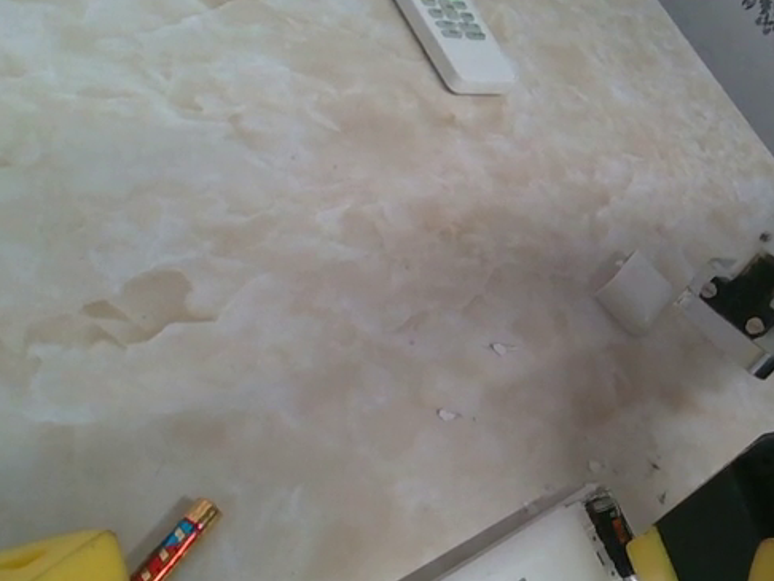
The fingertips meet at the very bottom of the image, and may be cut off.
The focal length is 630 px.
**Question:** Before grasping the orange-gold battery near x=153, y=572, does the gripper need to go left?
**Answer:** Yes

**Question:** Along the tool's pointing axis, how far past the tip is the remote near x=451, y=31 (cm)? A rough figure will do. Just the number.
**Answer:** 37

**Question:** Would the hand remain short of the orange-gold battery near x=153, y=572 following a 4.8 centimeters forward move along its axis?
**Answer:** Yes

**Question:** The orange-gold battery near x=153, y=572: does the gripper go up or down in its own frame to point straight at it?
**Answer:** down

